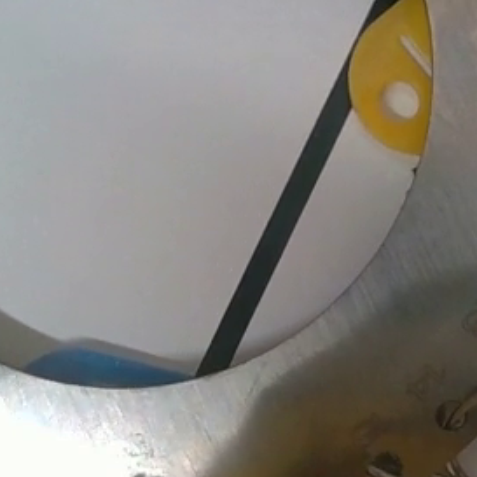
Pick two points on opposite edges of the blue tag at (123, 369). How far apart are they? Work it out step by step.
Physical size: about 2.3 cm
Endpoints: (37, 359), (187, 378)
Size in pixels = sqrt((187 - 37)^2 + (378 - 359)^2) = 151 px
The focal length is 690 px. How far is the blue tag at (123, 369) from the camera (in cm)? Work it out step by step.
Distance from the camera = focal length * physical size / size in pixels = 690 * 2.3 / 151 = 10.5 cm
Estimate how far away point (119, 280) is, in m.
0.103
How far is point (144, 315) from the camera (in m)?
0.102
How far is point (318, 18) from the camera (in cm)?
10.2
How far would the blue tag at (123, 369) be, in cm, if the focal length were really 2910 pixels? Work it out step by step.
Distance from the camera = focal length * physical size / size in pixels = 2910 * 2.3 / 151 = 44.3 cm
